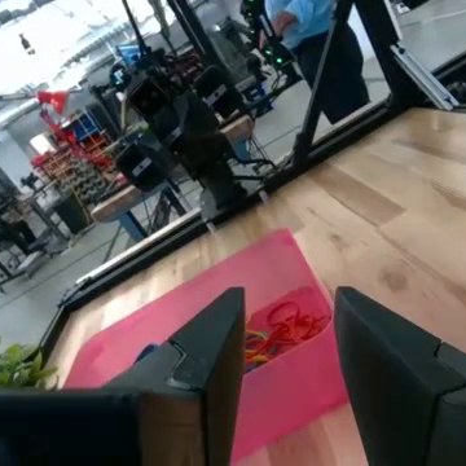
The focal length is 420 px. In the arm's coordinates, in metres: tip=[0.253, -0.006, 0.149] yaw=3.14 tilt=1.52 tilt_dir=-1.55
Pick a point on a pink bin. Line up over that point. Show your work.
Pink bin: at (291, 387)
Where the gripper would land: below the image
Gap right in the image: about -0.060 m
Gap up in the image: about 0.121 m
Image right, in the arm's axes = (cos(yaw), sin(yaw)) = (cos(3.14), sin(3.14)) = (-1.000, 0.002)
Image up, in the arm's axes = (-sin(yaw), cos(yaw)) = (-0.002, -1.000)
Move = gap right * image right + gap up * image up = -0.060 * (-1.000, 0.002) + 0.121 * (-0.002, -1.000) = (0.060, -0.121) m
New position = tip + move = (0.253, -0.006) + (0.060, -0.121) = (0.313, -0.127) m
Distance to move = sqrt(0.060^2 + (-0.121)^2) = 0.135 m
Lined up already (within 0.02 m)? 0.135 >= 0.02, so no
